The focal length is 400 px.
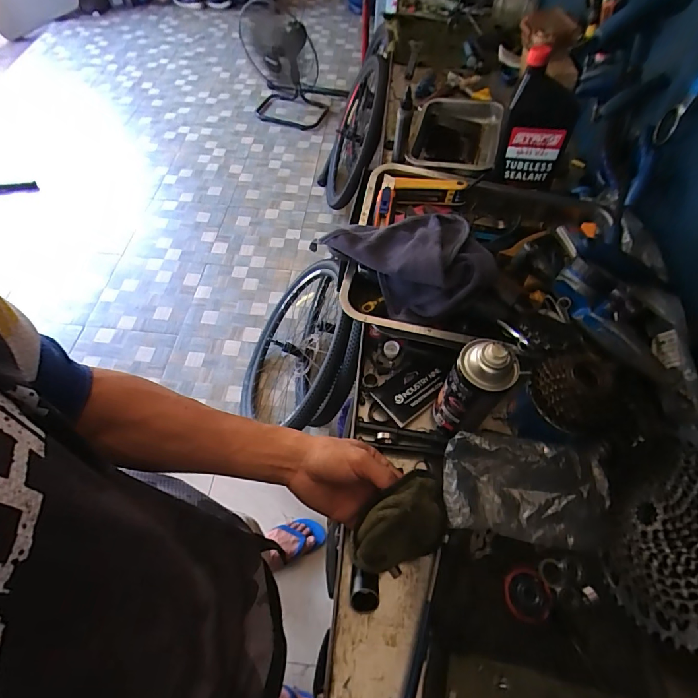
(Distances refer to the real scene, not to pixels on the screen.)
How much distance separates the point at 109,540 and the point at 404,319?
0.402 meters

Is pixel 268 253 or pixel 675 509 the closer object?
pixel 675 509

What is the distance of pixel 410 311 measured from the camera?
54.3cm

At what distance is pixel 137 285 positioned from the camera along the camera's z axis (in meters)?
1.795

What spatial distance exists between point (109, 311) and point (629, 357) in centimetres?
185.3

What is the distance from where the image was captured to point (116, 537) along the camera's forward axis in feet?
0.852

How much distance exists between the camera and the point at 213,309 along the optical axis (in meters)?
1.729

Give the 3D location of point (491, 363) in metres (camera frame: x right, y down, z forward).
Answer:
(0.145, 0.014, 0.408)

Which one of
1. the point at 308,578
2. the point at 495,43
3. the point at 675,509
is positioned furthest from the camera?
the point at 308,578

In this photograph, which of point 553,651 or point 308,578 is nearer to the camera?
point 553,651

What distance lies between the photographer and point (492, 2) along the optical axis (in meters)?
1.239

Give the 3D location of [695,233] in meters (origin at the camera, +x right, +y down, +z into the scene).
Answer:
(0.465, -0.156, 0.542)

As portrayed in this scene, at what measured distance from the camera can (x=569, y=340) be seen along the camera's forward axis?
20.46 inches

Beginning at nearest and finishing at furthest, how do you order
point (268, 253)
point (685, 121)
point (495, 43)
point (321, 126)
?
point (685, 121)
point (495, 43)
point (268, 253)
point (321, 126)

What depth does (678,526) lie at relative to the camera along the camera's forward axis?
372 mm

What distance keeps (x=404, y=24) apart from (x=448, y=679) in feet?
5.085

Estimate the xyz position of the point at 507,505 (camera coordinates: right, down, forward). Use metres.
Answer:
(0.191, 0.188, 0.485)

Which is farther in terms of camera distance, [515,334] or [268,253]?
[268,253]

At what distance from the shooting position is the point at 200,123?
7.825 feet

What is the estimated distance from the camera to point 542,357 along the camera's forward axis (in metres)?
0.510

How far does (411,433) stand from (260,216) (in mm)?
1767

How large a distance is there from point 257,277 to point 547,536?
5.265 feet

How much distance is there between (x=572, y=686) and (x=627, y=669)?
0.195ft
